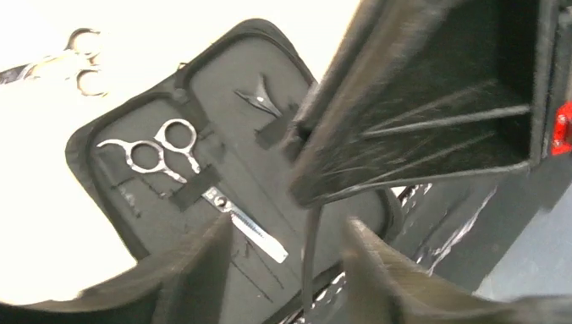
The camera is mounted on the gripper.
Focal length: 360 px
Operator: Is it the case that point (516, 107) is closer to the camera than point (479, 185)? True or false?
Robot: True
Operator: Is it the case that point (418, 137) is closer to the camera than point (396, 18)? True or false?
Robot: False
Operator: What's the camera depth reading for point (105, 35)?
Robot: 11.6 inches
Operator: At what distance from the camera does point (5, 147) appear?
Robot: 10.9 inches
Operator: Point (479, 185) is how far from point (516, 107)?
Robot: 10.8 inches
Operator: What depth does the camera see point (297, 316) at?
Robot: 12.1 inches
